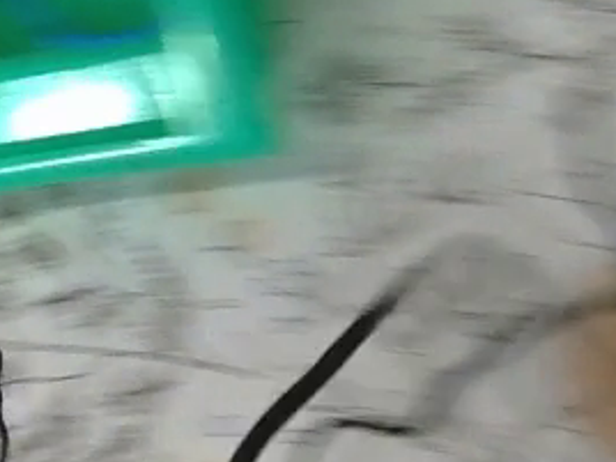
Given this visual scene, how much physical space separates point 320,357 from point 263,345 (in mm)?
13

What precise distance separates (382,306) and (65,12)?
0.369 ft

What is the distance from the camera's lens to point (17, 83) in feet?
0.565

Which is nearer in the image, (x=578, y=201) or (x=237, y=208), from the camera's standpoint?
(x=578, y=201)

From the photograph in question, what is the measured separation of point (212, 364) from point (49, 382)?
43 millimetres

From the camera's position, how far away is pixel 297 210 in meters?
0.196

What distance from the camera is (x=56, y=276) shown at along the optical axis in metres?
0.214

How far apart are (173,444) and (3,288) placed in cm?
6.2

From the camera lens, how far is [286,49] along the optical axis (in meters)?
0.205

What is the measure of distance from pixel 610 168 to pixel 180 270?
0.092m

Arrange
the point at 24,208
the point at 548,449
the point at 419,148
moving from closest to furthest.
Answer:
the point at 548,449 < the point at 419,148 < the point at 24,208

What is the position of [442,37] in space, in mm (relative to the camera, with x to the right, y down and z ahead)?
(28, -41, 193)

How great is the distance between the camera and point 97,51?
0.166 meters

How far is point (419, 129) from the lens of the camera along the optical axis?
7.50 inches

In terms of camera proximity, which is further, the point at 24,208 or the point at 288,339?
the point at 24,208

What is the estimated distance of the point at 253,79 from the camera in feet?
0.539

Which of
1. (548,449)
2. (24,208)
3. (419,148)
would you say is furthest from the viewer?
(24,208)

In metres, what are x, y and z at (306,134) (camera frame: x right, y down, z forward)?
(-0.001, -0.021, 0.199)

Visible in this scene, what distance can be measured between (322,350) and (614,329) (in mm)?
56

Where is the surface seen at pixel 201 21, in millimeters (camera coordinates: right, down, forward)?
(-19, -36, 155)

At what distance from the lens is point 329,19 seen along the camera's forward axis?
20.3 centimetres

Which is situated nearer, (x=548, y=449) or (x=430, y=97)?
(x=548, y=449)

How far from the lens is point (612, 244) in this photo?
0.173 metres
